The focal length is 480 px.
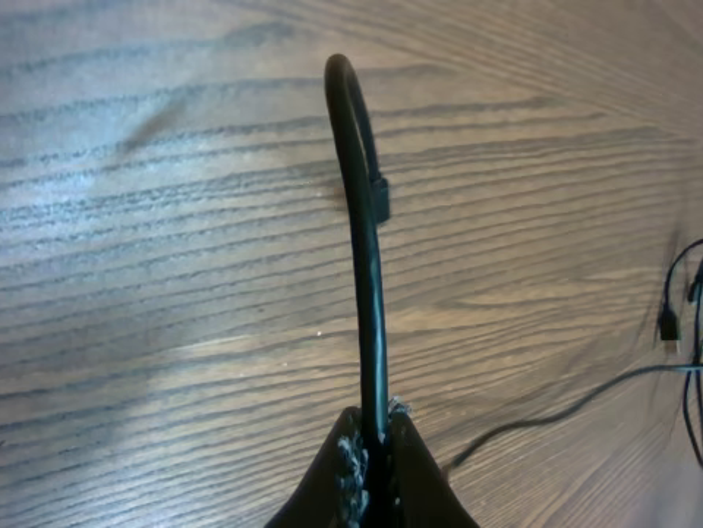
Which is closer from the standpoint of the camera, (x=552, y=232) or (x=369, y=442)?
(x=369, y=442)

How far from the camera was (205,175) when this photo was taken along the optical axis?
0.171 metres

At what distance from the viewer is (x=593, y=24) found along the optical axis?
1.033ft

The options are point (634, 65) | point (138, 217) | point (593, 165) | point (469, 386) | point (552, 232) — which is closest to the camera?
point (138, 217)

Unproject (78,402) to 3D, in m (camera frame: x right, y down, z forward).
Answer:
(-0.086, 0.044, 0.155)

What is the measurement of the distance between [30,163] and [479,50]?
21.1 cm

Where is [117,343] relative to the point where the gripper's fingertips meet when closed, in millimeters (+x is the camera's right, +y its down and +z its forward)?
(-81, -8, 65)

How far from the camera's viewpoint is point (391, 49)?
215mm

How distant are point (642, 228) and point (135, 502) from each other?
0.412 meters

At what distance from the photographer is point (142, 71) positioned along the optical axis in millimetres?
156

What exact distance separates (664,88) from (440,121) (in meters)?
0.287

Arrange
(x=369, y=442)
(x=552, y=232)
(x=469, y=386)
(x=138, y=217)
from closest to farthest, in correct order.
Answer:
(x=369, y=442) → (x=138, y=217) → (x=469, y=386) → (x=552, y=232)

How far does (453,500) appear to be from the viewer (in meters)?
0.061

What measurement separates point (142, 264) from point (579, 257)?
290 mm

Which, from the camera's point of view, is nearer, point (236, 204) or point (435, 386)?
point (236, 204)

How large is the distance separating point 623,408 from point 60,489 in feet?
1.389

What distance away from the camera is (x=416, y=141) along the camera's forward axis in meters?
0.229

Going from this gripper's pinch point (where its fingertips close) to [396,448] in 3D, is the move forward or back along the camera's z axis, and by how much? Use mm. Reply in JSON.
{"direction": "back", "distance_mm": 19}

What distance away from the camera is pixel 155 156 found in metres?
0.161

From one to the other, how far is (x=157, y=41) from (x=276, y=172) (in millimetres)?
58

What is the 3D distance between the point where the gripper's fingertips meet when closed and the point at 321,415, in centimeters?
12.3

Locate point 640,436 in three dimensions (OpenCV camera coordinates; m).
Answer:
(0.281, 0.167, 0.441)

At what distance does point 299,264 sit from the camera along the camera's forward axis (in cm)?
19.8

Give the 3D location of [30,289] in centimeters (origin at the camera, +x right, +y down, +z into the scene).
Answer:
(-9.4, 0.8, 14.5)

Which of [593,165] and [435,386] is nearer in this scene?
[435,386]

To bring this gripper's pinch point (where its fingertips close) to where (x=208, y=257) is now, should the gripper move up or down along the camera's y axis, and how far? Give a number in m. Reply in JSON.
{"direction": "up", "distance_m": 0.036}

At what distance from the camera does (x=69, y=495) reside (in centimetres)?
15.6
